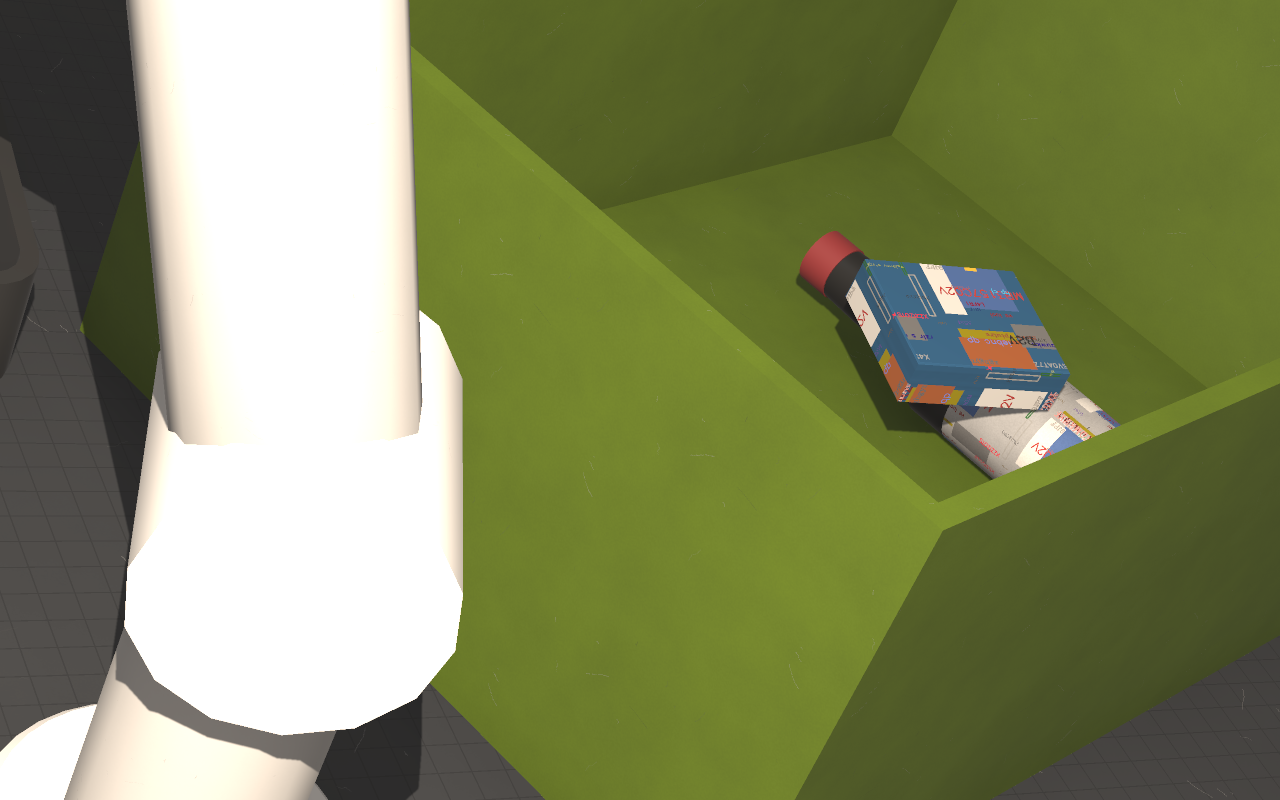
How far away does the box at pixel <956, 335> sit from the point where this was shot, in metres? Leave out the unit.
1.35
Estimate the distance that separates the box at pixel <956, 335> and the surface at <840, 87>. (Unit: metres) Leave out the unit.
0.28
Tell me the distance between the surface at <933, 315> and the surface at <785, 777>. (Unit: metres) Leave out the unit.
0.37
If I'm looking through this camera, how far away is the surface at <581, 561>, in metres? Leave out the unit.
1.08
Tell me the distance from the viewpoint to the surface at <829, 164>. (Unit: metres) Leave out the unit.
1.62
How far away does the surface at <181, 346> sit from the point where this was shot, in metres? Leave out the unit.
0.84
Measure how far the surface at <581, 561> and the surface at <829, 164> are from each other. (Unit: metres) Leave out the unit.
0.59
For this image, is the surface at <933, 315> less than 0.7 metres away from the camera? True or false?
false
